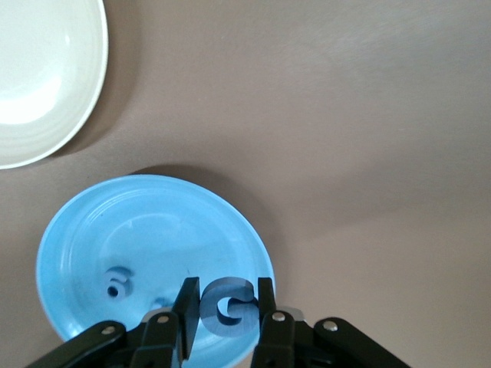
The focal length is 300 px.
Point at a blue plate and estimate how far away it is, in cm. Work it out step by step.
Position in the image: (159, 230)
Endpoints: (37, 275), (247, 222)
Size in the image = √((247 − 37)² + (275 − 222)²) = 217 px
Actual size ≈ 17.9 cm
Distance = focal length × actual size / size in the image = 300 × 17.9 / 217 = 24.7 cm
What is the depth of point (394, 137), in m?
0.237
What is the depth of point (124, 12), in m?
0.218
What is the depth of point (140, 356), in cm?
8.8
